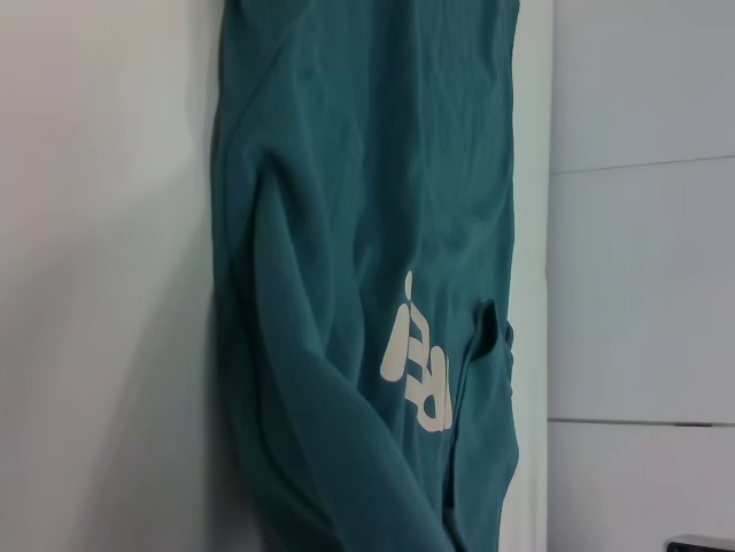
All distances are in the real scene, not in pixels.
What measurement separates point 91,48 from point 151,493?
0.354 feet

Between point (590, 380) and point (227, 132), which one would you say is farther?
point (590, 380)

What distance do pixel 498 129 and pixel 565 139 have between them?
0.53 metres

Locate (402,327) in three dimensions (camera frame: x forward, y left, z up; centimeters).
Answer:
(31.5, -1.9, -2.1)

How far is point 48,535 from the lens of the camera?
0.15 metres

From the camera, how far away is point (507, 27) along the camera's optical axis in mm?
678

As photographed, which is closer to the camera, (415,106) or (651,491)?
(415,106)

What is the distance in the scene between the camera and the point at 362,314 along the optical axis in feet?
0.90

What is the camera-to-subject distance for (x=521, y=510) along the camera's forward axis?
693 mm

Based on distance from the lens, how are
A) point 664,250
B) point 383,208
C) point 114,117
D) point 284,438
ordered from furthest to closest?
point 664,250 → point 383,208 → point 284,438 → point 114,117

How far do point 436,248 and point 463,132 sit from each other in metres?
0.15

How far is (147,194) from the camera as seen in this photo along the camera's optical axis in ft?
0.59

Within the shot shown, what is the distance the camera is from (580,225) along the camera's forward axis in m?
1.05

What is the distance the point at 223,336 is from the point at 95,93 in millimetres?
76

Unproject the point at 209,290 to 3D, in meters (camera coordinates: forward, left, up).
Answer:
(0.202, 0.043, -0.003)

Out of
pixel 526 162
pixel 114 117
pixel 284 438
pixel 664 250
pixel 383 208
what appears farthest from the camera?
pixel 664 250

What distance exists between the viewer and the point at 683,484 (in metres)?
0.88

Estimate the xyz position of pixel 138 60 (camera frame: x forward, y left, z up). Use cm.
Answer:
(17.8, 5.6, 5.6)

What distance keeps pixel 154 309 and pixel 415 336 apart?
20.4cm

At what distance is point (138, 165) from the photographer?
177mm

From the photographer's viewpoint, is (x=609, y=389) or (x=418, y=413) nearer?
(x=418, y=413)

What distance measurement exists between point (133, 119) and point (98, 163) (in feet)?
0.06

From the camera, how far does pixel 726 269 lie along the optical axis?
0.95 metres
